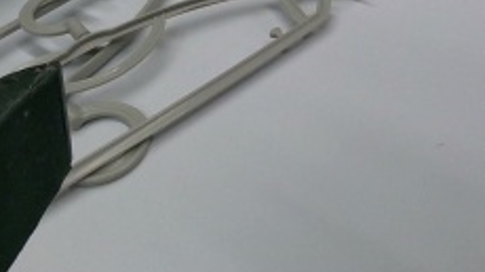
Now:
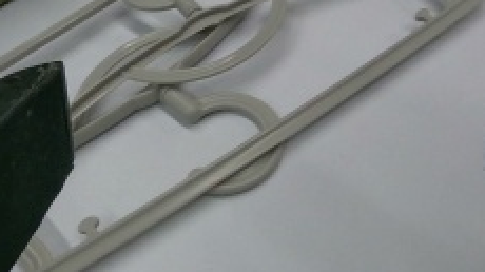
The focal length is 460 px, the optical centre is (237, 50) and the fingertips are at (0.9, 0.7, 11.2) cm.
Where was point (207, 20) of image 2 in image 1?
[94, 42]
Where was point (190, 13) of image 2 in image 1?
[79, 37]
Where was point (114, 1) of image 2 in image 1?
[16, 29]
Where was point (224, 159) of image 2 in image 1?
[94, 154]
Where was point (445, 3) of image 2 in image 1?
[297, 23]
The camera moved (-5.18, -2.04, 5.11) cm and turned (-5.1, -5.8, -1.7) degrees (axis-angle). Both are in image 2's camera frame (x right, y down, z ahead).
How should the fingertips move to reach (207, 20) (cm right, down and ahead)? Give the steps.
Same point in image 1: (94, 42)
Lens distortion: small
Corrected for the turn = (94, 42) rotated by (5.1, 5.8, 1.7) degrees = (144, -2)
Disparity in x = 144 - 207 = -63 px
Pixels from centre = 144 - 237 = -93 px
Depth = (focal length · move right - pixels from centre · move ahead) / disparity = (460 · (-5.18) - (-93) · 5.11) / (-63) = (-2382.8 - (-475.23)) / (-63) = -1907.57 / (-63) = 30.3 cm
Right of the camera = (x - centre x) · depth / focal length = (207 - 237) · 30.3 / 460 = -2.0 cm
Down from the camera = (y - centre y) · depth / focal length = (20 - 50) · 30.3 / 460 = -2.0 cm
From the fingertips = (right, down, depth) - fingertips = (-2.0, -2.0, 30.3) - (0.9, 0.7, 11.2) = (-2.9, -2.7, 19.1) cm
Between the fingers? no
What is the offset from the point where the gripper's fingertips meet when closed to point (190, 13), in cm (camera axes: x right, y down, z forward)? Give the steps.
Same point in image 1: (79, 37)
Lens distortion: small
Corrected for the turn = (79, 37) rotated by (5.1, 5.8, 1.7) degrees = (130, -7)
Disparity in x = 130 - 190 = -60 px
Pixels from centre = 130 - 237 = -107 px
Depth = (focal length · move right - pixels from centre · move ahead) / disparity = (460 · (-5.18) - (-107) · 5.11) / (-60) = (-2382.8 - (-546.77)) / (-60) = -1836.03 / (-60) = 30.6 cm
Right of the camera = (x - centre x) · depth / focal length = (190 - 237) · 30.6 / 460 = -3.1 cm
Down from the camera = (y - centre y) · depth / focal length = (13 - 50) · 30.6 / 460 = -2.5 cm
From the fingertips = (right, down, depth) - fingertips = (-3.1, -2.5, 30.6) - (0.9, 0.7, 11.2) = (-4.0, -3.2, 19.4) cm
Between the fingers? no
